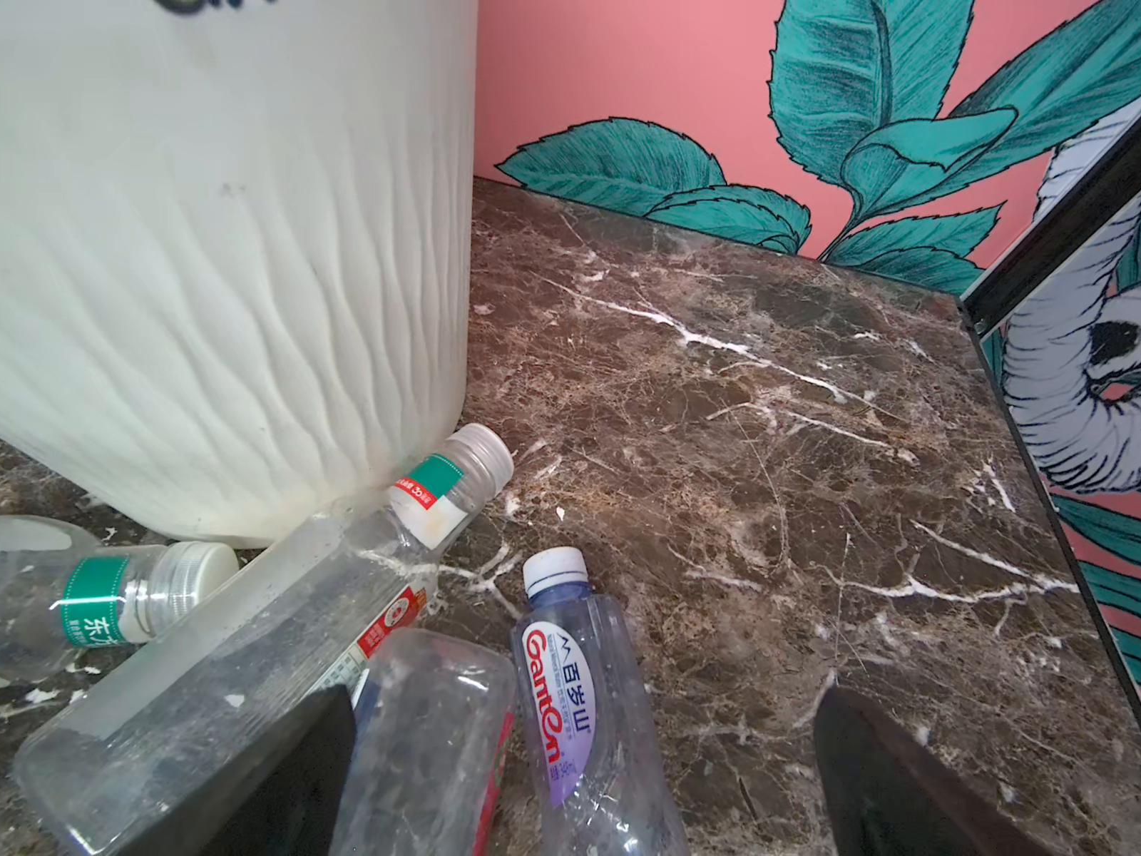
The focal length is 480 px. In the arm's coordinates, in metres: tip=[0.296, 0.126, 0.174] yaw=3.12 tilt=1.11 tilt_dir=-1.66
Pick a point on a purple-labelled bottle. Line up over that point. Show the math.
Purple-labelled bottle: pixel (607, 804)
Spot straight below the gripper: (538, 775)
Gap right in the image ≈ 0.025 m
Gap up in the image ≈ -0.010 m
Image right, in the arm's axes = (cos(yaw), sin(yaw)) = (cos(3.12), sin(3.12)) = (-1.000, 0.022)
Image up, in the arm's axes = (-sin(yaw), cos(yaw)) = (-0.022, -1.000)
Move = gap right · image right + gap up · image up = 0.025 · (-1.000, 0.022) + (-0.010) · (-0.022, -1.000) = (-0.025, 0.011) m
Target = tip + move = (0.296, 0.126) + (-0.025, 0.011) = (0.271, 0.137) m
Distance to move = √((-0.025)² + 0.011²) = 0.027 m
Lined up to begin with (within 0.02 m)? 0.027 ≥ 0.02, so no
